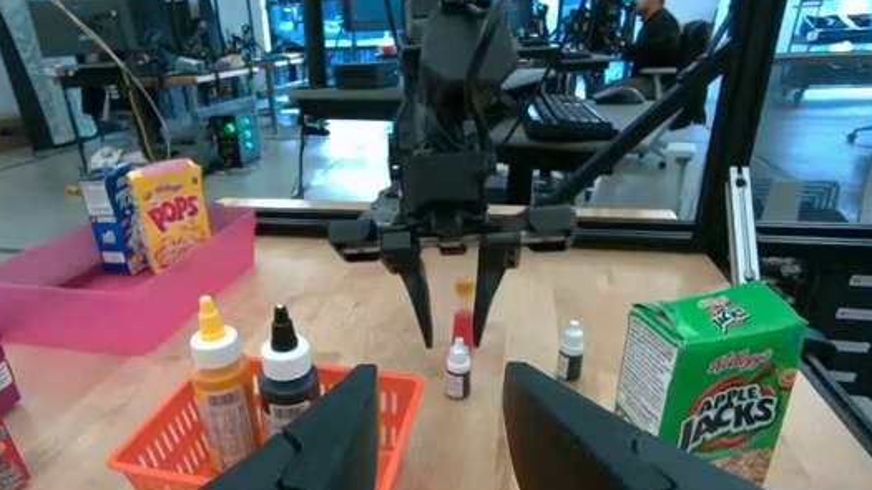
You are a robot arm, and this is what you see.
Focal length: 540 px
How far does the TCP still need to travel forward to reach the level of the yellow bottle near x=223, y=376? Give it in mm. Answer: 178
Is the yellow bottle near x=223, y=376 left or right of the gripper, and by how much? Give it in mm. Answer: left: 106
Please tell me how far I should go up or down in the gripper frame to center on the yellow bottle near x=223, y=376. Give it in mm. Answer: down: 99
